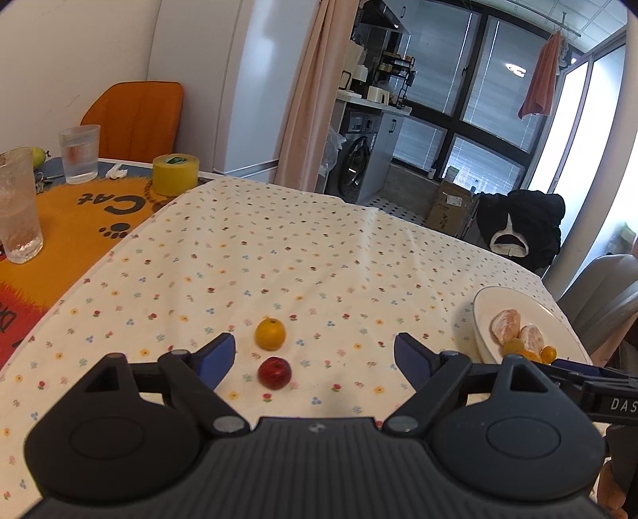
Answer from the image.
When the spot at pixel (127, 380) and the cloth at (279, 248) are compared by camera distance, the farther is the cloth at (279, 248).
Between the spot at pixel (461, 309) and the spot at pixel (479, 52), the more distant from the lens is the spot at pixel (479, 52).
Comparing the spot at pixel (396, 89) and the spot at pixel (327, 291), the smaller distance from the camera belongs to the spot at pixel (327, 291).
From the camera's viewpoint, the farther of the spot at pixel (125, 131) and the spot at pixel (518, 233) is the spot at pixel (518, 233).
